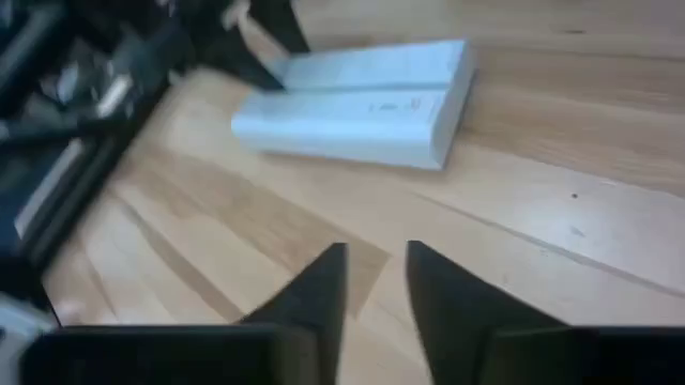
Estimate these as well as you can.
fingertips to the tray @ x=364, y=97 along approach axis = 15.4 cm.
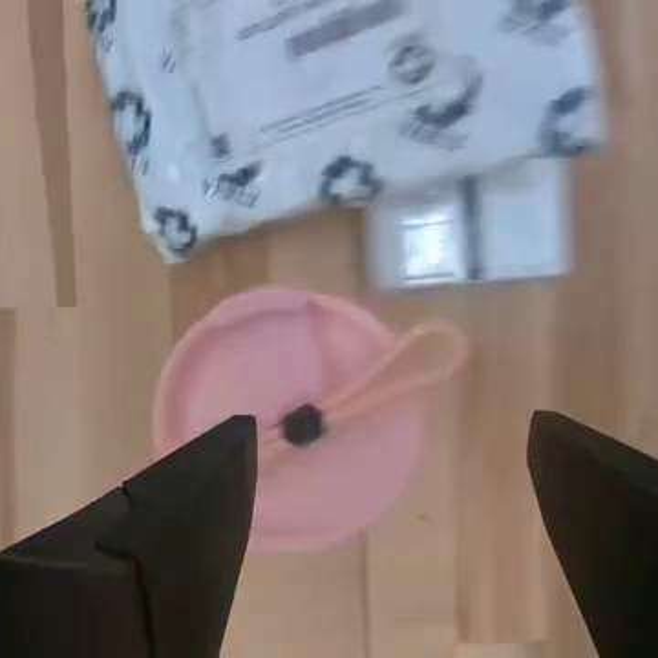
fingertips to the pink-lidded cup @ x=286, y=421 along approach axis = 7.0 cm.
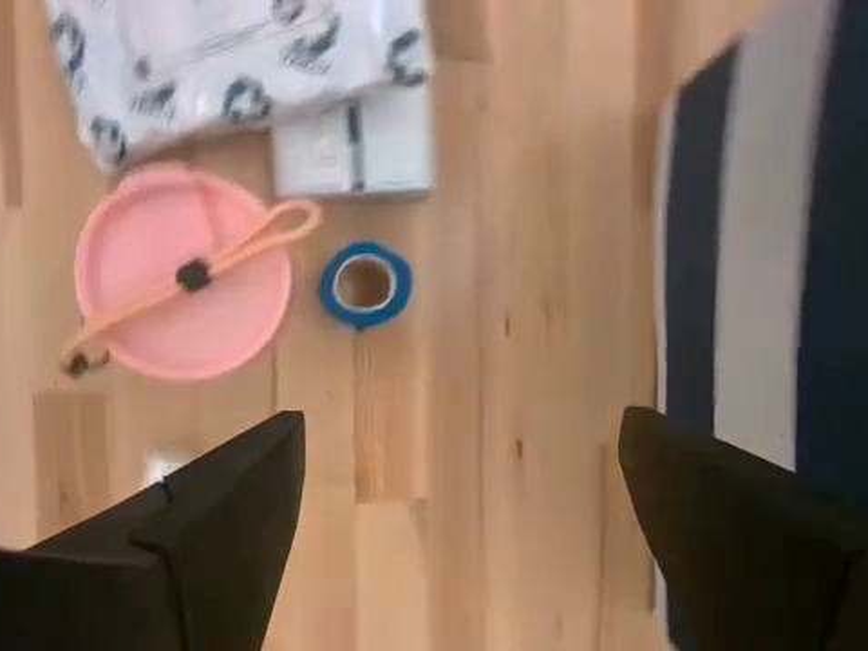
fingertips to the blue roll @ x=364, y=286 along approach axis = 20.5 cm.
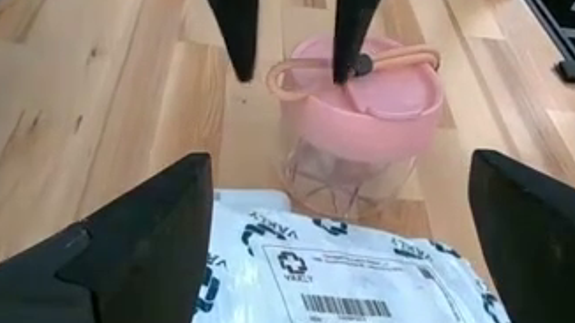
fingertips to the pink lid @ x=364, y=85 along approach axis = 20.1 cm.
